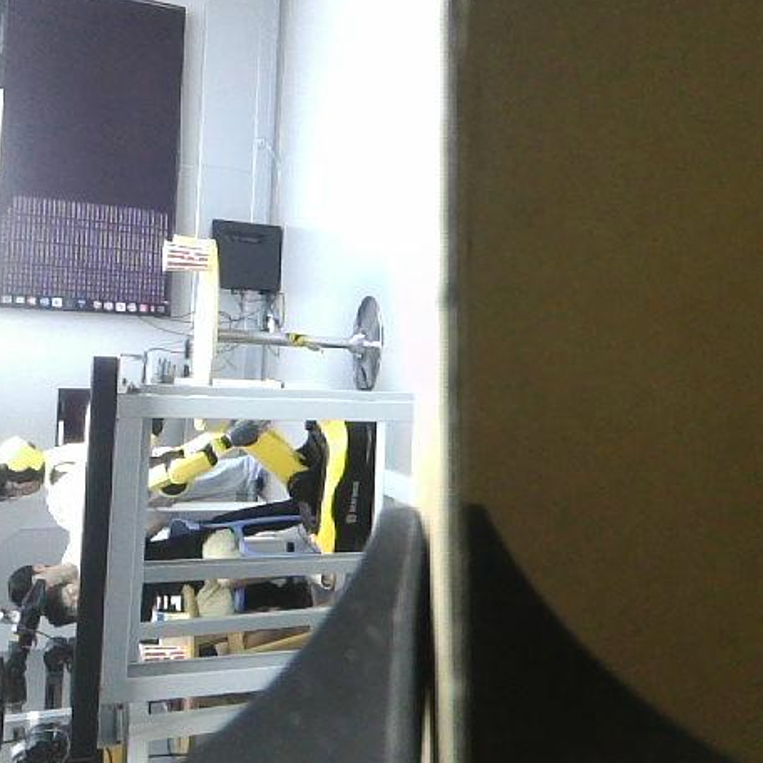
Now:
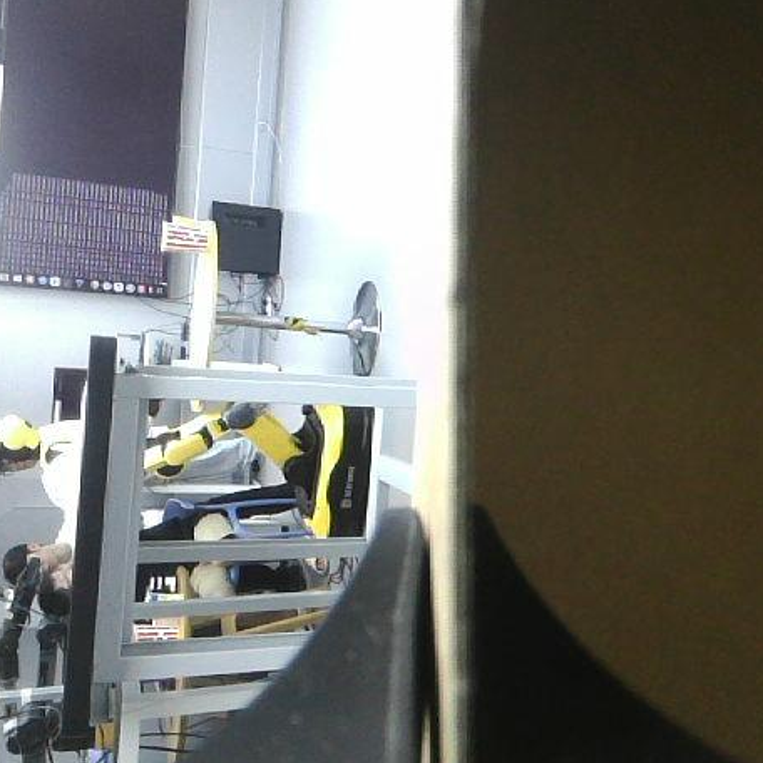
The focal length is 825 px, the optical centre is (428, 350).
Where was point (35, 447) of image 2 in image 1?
[40, 468]
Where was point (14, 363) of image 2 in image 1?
[17, 385]
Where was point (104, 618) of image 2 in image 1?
[111, 637]
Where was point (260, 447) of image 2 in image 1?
[264, 464]
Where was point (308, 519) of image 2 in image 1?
[313, 535]
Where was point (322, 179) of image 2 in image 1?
[321, 195]
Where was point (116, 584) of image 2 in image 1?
[122, 604]
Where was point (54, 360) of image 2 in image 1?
[57, 381]
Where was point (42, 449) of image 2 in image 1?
[46, 470]
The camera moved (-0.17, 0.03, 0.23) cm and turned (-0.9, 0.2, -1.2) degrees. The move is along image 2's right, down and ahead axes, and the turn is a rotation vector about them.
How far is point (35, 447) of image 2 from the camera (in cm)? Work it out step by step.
Match in image 1: (40, 468)
Lens distortion: small
Without the rotation = (40, 468) rotated by (0.9, -0.2, 1.2) degrees = (35, 447)
Disparity in x = 35 - 35 = 0 px, too small to triangulate
Depth ≈ 346.1 cm
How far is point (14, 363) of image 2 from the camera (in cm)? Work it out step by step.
Match in image 1: (17, 385)
Lens distortion: small
Without the rotation = (17, 385) rotated by (0.9, -0.2, 1.2) degrees = (13, 363)
Disparity in x = 13 - 14 = -1 px, too small to triangulate
Depth ≈ 518.6 cm
